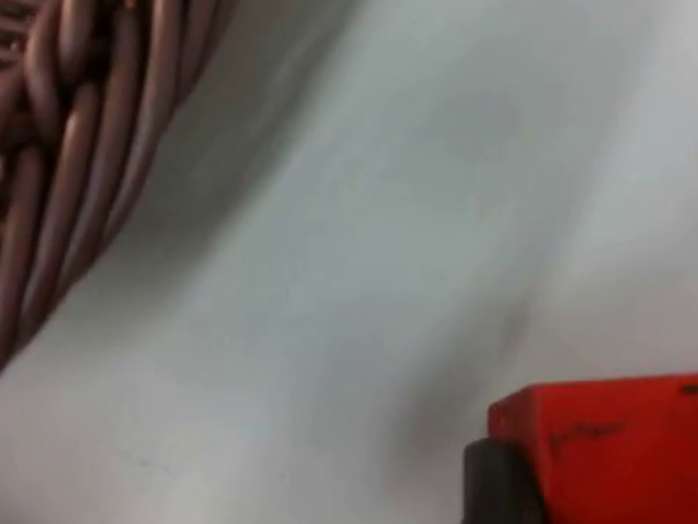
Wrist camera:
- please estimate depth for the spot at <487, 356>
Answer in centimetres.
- 15.0 cm.
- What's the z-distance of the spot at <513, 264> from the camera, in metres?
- 0.153 m.
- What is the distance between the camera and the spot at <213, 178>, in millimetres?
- 159 mm.
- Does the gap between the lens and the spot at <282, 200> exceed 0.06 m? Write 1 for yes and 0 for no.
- 1
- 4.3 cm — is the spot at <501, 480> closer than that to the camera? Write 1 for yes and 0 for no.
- 0
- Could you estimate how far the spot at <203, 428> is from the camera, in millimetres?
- 149 mm.
